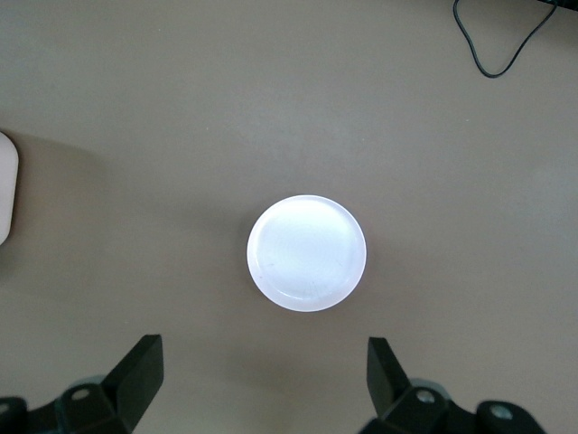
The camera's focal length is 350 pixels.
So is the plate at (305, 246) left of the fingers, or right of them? Right
